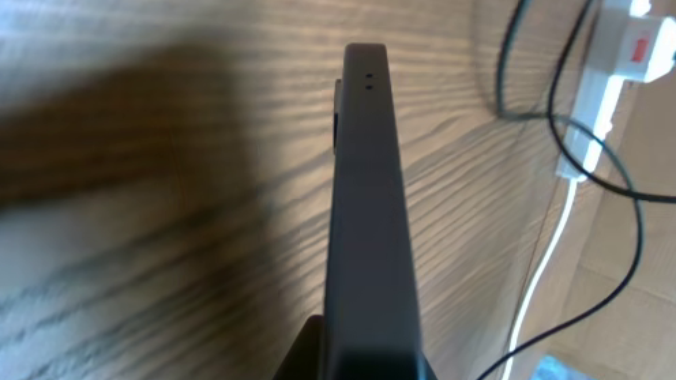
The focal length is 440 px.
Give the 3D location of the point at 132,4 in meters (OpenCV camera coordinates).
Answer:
(-0.041, -0.037, 0.087)

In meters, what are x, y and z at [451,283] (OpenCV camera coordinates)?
(0.075, 0.062, 0.292)

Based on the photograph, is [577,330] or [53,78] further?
[577,330]

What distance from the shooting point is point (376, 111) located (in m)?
0.095

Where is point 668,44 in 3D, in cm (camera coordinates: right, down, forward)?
(26.0, -11.5, 33.9)

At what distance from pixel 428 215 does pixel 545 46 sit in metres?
0.150

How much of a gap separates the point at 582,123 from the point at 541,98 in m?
0.105

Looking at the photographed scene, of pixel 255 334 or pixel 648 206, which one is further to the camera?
pixel 648 206

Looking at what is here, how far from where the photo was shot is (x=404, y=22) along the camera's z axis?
15.7 cm

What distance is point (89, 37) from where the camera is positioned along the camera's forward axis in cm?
8.3

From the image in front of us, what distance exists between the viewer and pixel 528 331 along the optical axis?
23.97 inches

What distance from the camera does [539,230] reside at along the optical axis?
445 mm

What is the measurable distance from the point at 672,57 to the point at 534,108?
5.85 inches

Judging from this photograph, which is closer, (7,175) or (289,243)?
(7,175)

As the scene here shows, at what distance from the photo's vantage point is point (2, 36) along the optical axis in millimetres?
73

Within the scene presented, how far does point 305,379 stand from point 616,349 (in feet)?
3.101

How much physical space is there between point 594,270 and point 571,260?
0.126 m

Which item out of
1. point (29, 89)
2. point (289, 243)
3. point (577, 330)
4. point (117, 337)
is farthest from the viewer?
point (577, 330)

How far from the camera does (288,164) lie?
136 millimetres

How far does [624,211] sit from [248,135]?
32.63 inches

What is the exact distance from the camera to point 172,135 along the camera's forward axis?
0.338ft

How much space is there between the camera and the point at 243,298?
14.0 centimetres

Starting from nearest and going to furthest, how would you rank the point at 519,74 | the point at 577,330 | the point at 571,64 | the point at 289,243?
the point at 289,243
the point at 519,74
the point at 571,64
the point at 577,330
